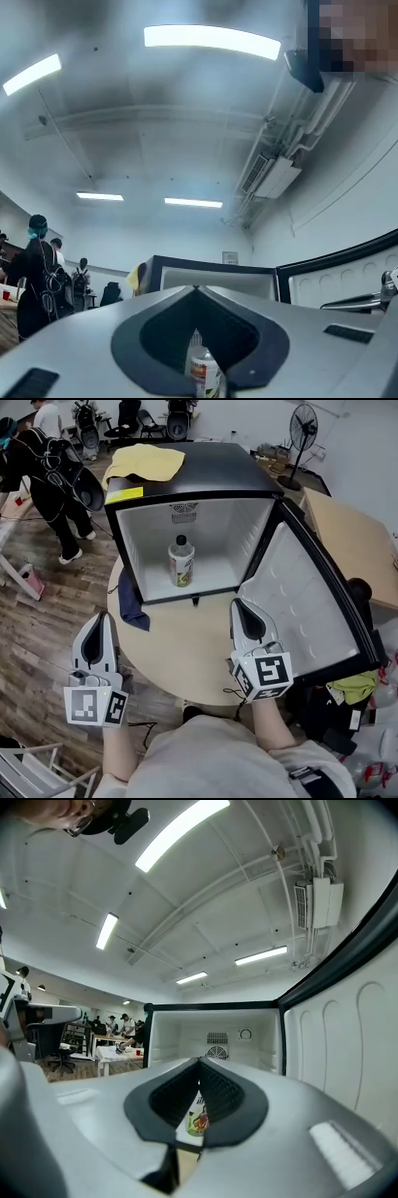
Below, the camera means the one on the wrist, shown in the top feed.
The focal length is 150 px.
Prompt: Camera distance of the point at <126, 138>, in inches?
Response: 100.5in.

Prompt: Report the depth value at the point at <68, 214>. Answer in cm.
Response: 380.0cm.

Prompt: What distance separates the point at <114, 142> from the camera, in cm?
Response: 260.0cm.

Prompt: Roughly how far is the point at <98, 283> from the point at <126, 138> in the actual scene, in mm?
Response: 3867mm.

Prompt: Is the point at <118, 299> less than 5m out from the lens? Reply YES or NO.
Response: YES.

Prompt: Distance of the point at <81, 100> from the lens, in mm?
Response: 1888mm.

